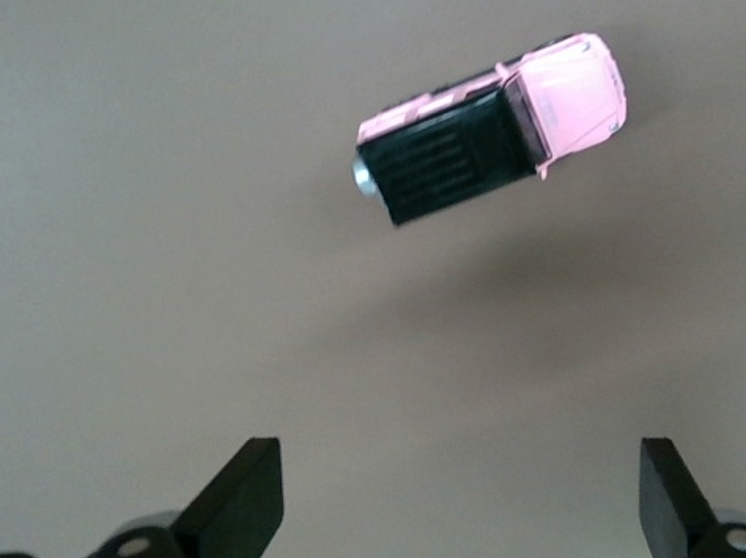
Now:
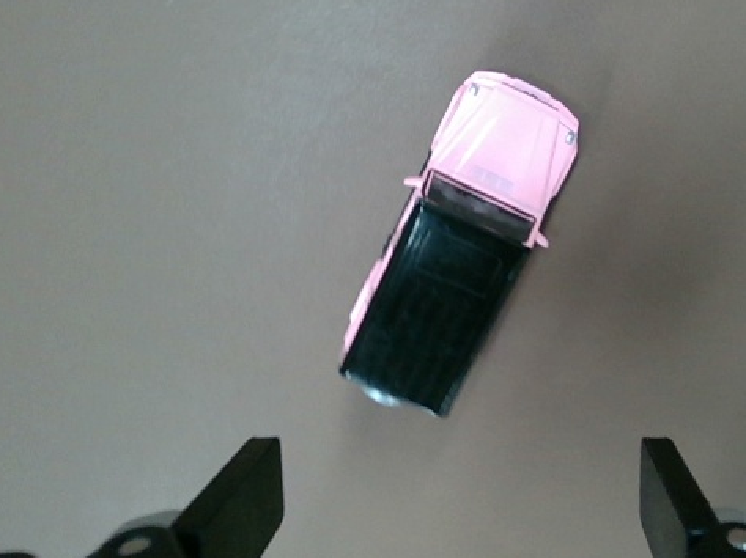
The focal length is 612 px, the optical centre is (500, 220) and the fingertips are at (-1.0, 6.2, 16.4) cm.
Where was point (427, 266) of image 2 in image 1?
[470, 129]
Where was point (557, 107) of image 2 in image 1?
[622, 101]
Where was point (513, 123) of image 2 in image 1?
[591, 88]
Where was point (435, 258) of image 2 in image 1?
[478, 129]
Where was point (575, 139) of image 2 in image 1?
[615, 129]
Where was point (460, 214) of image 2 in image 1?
[515, 115]
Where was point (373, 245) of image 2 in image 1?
[431, 82]
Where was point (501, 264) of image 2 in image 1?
[512, 166]
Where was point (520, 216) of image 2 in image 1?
[544, 147]
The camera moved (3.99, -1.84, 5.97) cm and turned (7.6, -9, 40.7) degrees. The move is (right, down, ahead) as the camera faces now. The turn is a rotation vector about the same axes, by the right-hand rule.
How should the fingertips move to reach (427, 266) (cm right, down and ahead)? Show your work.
Same point in image 1: (470, 129)
Lens distortion: small
Without the rotation = (470, 129) rotated by (-7.6, 9, -40.7) degrees = (534, 213)
Parallax in x = 534 - 427 = 107 px
Pixels from centre = 534 - 500 = 34 px
Depth = (focal length * move right - pixels from centre * move ahead) / parallax = (612 * 3.99 - 34 * 5.97) / 107 = (2441.88 - 202.98) / 107 = 2238.9 / 107 = 20.9 cm
Right of the camera = (x - centre x) * depth / focal length = (427 - 500) * 20.9 / 612 = -2.5 cm
Down from the camera = (y - centre y) * depth / focal length = (266 - 220) * 20.9 / 612 = 1.6 cm
Offset = (right, down, depth) - fingertips = (-2.5, 1.6, 20.9) - (-1.0, 6.2, 16.4) = (-1.5, -4.6, 4.5) cm
If I closed now, would that point be between the fingertips? no
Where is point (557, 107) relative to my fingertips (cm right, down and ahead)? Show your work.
Same point in image 1: (622, 101)
Lens distortion: small
Without the rotation = (622, 101) rotated by (-7.6, 9, -40.7) degrees = (631, 91)
Parallax in x = 631 - 557 = 74 px
Pixels from centre = 631 - 500 = 131 px
Depth = (focal length * move right - pixels from centre * move ahead) / parallax = (612 * 3.99 - 131 * 5.97) / 74 = (2441.88 - 782.07) / 74 = 1659.81 / 74 = 22.4 cm
Right of the camera = (x - centre x) * depth / focal length = (557 - 500) * 22.4 / 612 = 2.1 cm
Down from the camera = (y - centre y) * depth / focal length = (107 - 220) * 22.4 / 612 = -4.1 cm
Offset = (right, down, depth) - fingertips = (2.1, -4.1, 22.4) - (-1.0, 6.2, 16.4) = (3.1, -10.3, 6.0) cm
If I closed now, would that point be between the fingertips? no
